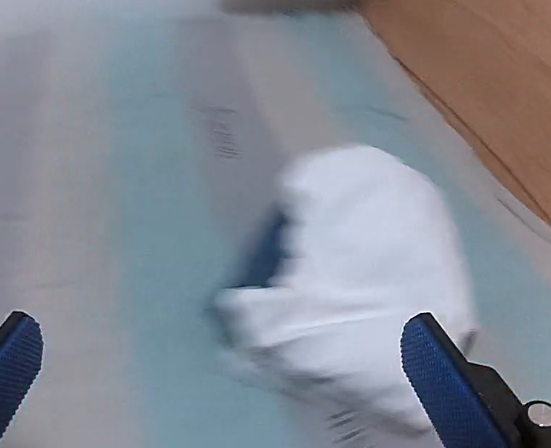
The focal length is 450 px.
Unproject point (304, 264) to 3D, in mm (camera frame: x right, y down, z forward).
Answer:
(31, 43, 472)

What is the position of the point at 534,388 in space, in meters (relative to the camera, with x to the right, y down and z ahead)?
(0.324, 0.204, 0.464)

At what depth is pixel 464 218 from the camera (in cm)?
69.9

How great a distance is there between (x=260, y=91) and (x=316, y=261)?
515 millimetres

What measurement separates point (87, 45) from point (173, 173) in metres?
0.47

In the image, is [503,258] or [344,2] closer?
[503,258]

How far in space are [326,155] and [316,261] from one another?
14.8cm

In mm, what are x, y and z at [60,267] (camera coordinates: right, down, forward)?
(-271, 58, 524)

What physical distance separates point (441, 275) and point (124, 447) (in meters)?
0.36

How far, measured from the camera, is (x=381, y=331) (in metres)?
0.42

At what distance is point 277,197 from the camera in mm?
690

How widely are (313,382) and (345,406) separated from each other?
0.05 m

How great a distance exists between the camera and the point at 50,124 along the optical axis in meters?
0.71

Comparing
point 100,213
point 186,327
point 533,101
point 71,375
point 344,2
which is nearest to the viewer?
point 71,375

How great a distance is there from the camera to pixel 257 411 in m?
0.43

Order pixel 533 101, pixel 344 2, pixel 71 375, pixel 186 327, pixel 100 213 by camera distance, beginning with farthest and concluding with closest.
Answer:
1. pixel 344 2
2. pixel 533 101
3. pixel 100 213
4. pixel 186 327
5. pixel 71 375

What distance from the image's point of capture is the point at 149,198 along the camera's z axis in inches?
24.94

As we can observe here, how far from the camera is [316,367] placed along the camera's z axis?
42.1 centimetres

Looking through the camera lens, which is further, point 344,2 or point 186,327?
point 344,2

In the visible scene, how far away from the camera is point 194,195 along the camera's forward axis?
2.137 ft

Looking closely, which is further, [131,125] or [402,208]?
[131,125]

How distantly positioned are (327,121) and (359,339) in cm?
53.1

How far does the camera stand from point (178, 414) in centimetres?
41.9
